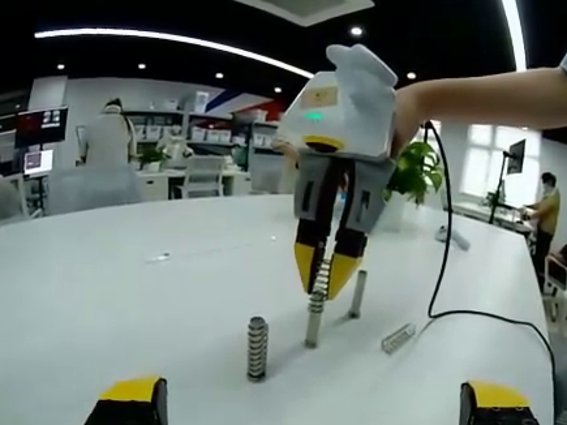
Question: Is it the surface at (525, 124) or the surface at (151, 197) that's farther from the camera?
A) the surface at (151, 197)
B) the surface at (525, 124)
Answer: A) the surface at (151, 197)

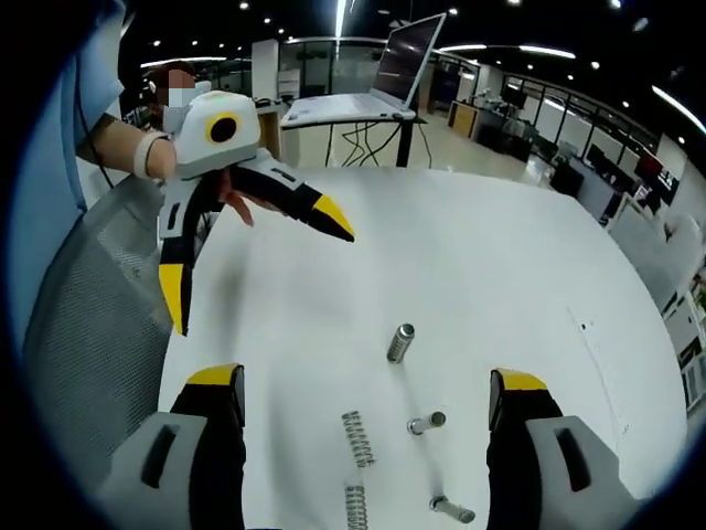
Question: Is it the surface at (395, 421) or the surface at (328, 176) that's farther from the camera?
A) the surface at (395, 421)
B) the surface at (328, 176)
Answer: B) the surface at (328, 176)

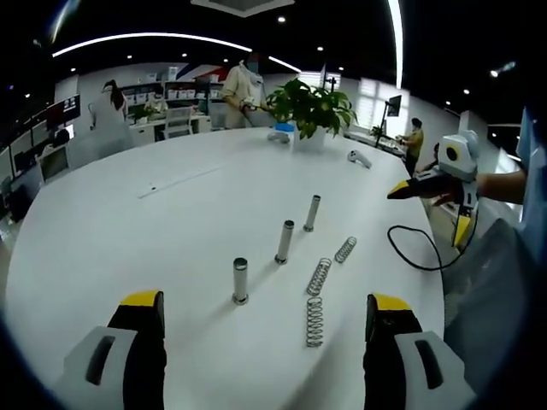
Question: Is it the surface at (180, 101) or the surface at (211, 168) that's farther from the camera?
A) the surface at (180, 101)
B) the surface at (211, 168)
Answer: A) the surface at (180, 101)

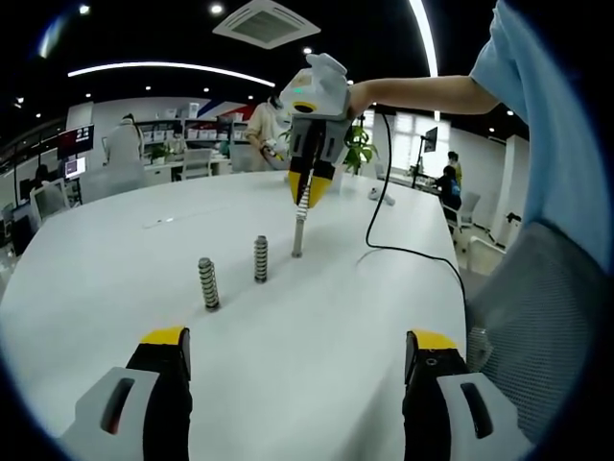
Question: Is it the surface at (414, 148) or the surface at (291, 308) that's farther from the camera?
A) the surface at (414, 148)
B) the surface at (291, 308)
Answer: A) the surface at (414, 148)

